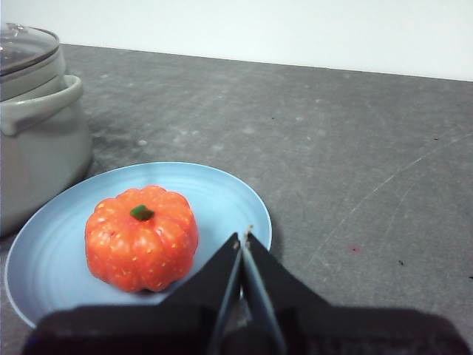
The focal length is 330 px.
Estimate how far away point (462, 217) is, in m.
0.318
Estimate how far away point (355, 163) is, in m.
0.398
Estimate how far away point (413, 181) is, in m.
0.367
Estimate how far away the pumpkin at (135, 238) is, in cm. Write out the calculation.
Physical size ≈ 7.6 cm
Edges: (85, 240), (198, 236)
Apparent size = √((198 − 85)² + (240 − 236)²) = 113 px
Depth = focal length × physical size / apparent size = 330 × 7.6 / 113 = 22.2 cm
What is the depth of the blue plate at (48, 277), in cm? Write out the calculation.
Physical size ≈ 20.0 cm
Edges: (6, 260), (267, 211)
Apparent size = √((267 − 6)² + (260 − 211)²) = 266 px
Depth = focal length × physical size / apparent size = 330 × 20.0 / 266 = 24.8 cm
